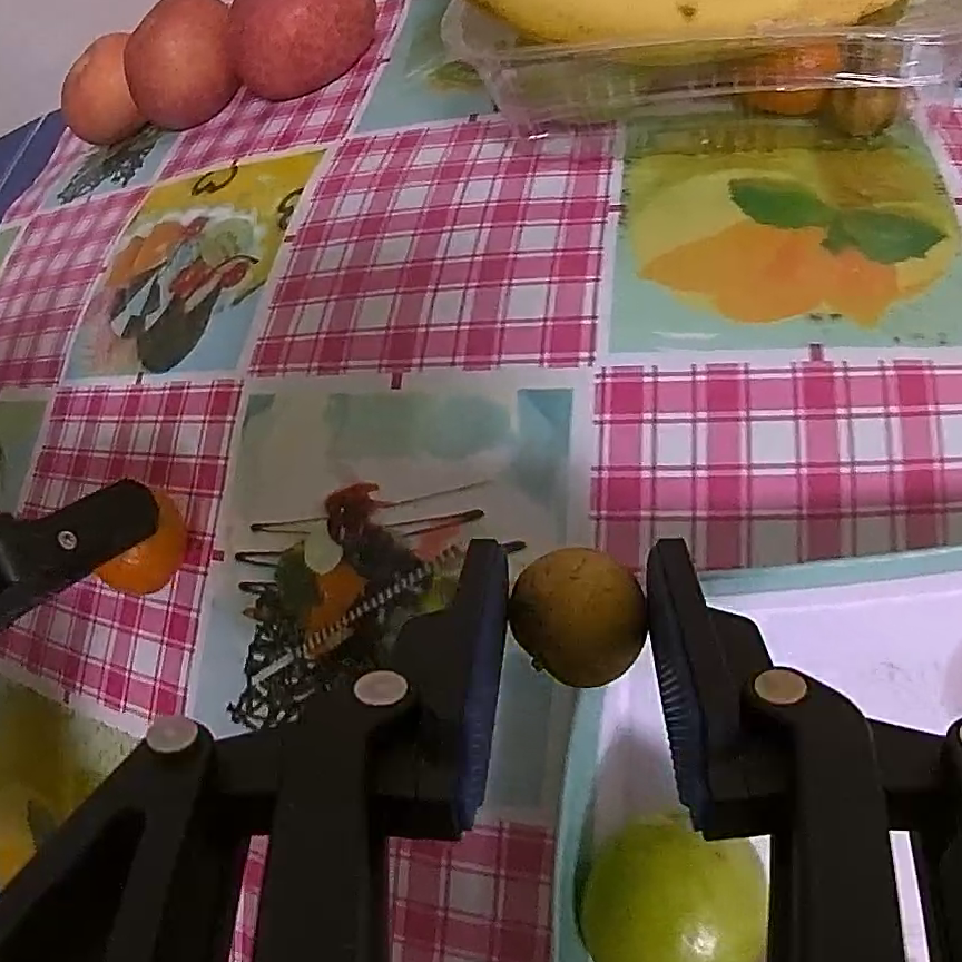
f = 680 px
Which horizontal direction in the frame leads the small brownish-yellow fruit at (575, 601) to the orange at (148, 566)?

left

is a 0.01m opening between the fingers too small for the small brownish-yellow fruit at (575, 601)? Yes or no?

yes

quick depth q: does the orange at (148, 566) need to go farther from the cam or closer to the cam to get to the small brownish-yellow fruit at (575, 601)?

closer

